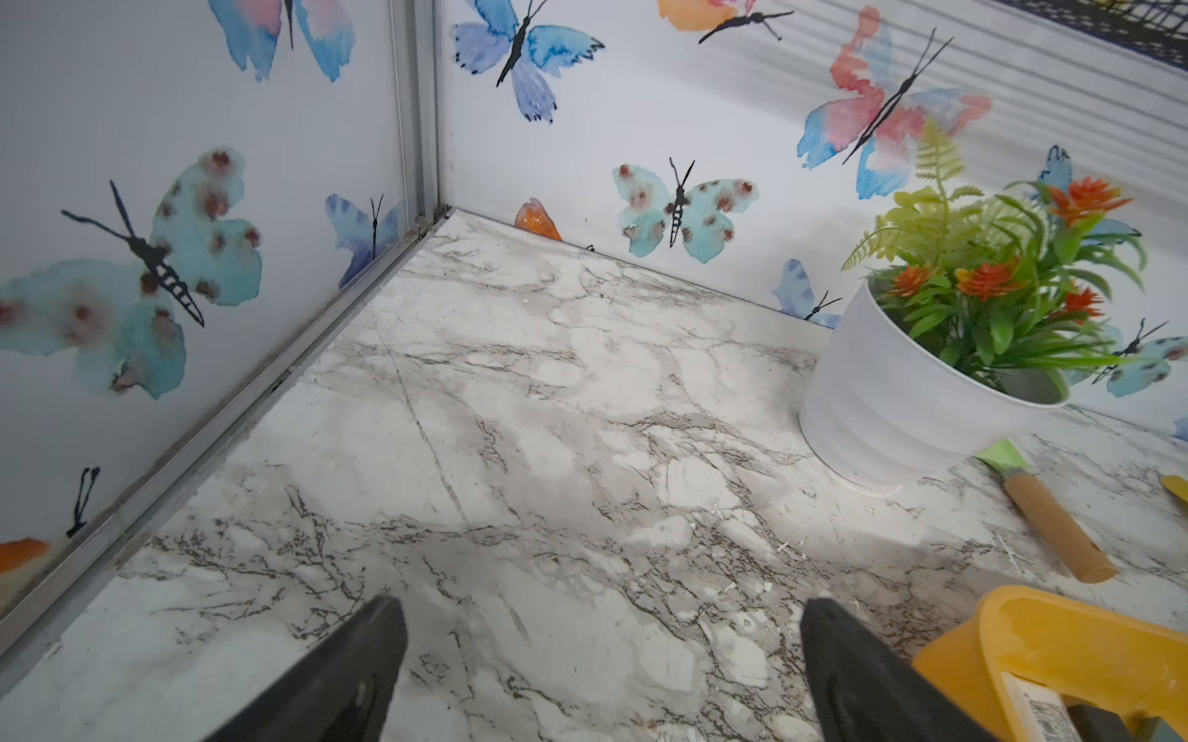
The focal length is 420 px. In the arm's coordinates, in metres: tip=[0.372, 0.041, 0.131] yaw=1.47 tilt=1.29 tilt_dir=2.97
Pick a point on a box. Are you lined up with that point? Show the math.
Box: pixel (1061, 634)
Where the gripper would land, going straight down: (528, 724)
Gap right in the picture ≈ 0.274 m
Gap up in the picture ≈ 0.039 m
Picture right, in the arm's axes = (cos(yaw), sin(yaw)) = (cos(1.47), sin(1.47)) = (0.101, 0.995)
Picture up, in the arm's axes = (-sin(yaw), cos(yaw)) = (-0.995, 0.101)
Move = gap right × picture right + gap up × picture up = 0.274 × (0.101, 0.995) + 0.039 × (-0.995, 0.101) = (-0.011, 0.277) m
New position = tip + move = (0.372, 0.041) + (-0.011, 0.277) = (0.361, 0.318) m
Length of the move = √((-0.011)² + 0.277²) = 0.277 m
Lined up (within 0.02 m)? 0.277 ≥ 0.02, so no
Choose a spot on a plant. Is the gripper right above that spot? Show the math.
Plant: pixel (899, 397)
Where the gripper would land, going straight down: (528, 724)
Gap right in the picture ≈ 0.200 m
Gap up in the picture ≈ 0.146 m
Picture right, in the arm's axes = (cos(yaw), sin(yaw)) = (cos(1.47), sin(1.47)) = (0.101, 0.995)
Picture up, in the arm's axes = (-sin(yaw), cos(yaw)) = (-0.995, 0.101)
Move = gap right × picture right + gap up × picture up = 0.200 × (0.101, 0.995) + 0.146 × (-0.995, 0.101) = (-0.125, 0.214) m
New position = tip + move = (0.372, 0.041) + (-0.125, 0.214) = (0.247, 0.255) m
Length of the move = √((-0.125)² + 0.214²) = 0.248 m
Lined up (within 0.02 m)? 0.248 ≥ 0.02, so no
